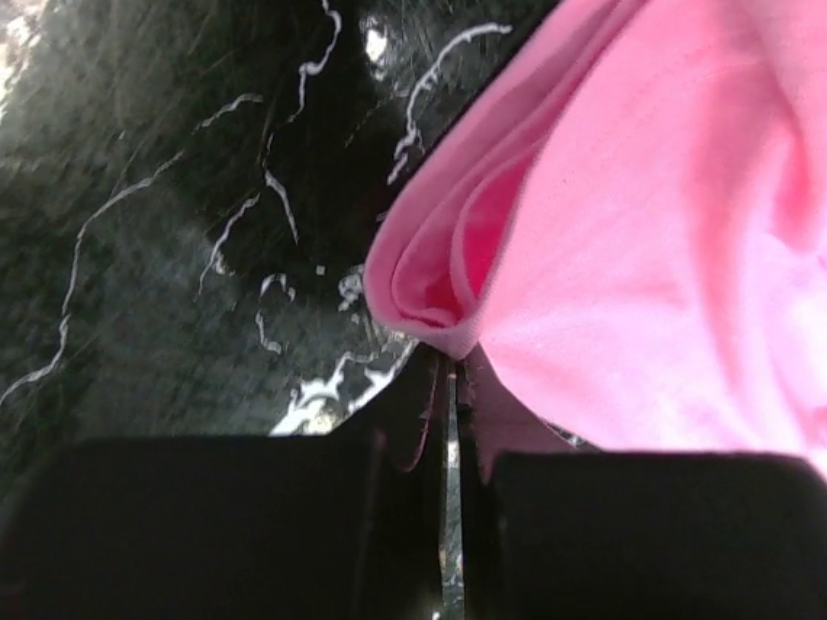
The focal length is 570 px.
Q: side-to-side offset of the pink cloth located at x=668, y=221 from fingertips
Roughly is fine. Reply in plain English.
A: For the pink cloth located at x=668, y=221: 57 mm right.
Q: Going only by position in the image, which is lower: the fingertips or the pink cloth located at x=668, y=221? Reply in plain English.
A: The fingertips are lower in the image.
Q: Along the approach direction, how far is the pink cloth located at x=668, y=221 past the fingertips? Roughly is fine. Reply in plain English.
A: 29 mm along the approach axis.
